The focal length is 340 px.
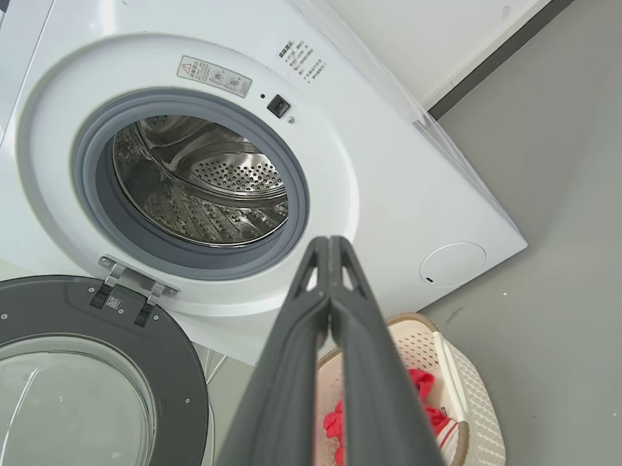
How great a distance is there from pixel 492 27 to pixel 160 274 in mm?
976

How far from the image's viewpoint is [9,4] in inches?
13.57

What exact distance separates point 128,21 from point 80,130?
168 millimetres

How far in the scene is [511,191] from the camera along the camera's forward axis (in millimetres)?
681

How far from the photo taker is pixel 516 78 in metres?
0.842

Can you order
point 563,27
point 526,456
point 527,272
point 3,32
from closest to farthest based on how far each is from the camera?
point 3,32 < point 526,456 < point 527,272 < point 563,27

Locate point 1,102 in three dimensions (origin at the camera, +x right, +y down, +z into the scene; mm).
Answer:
(-376, -158, 411)

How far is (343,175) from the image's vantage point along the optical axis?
48.2 centimetres

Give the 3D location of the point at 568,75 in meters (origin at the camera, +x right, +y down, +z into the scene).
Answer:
(0.563, -0.345, 0.713)

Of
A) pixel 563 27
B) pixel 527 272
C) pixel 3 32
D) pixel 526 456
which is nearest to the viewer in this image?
pixel 3 32

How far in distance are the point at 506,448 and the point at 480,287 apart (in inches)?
10.30

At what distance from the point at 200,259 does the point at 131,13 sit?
1.325 ft

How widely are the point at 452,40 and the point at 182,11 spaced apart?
0.778m

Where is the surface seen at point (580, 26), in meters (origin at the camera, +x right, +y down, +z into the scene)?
(0.629, -0.485, 0.751)

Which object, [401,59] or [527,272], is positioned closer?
[527,272]

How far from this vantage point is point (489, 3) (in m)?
0.810

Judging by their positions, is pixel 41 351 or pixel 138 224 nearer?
pixel 41 351

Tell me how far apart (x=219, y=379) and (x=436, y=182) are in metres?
1.143

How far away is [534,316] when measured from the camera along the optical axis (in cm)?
52.5

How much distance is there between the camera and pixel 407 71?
92.3 centimetres

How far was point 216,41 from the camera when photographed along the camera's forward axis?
0.360 m

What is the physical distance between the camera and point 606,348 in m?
0.430

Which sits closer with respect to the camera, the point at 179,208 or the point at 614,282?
the point at 614,282
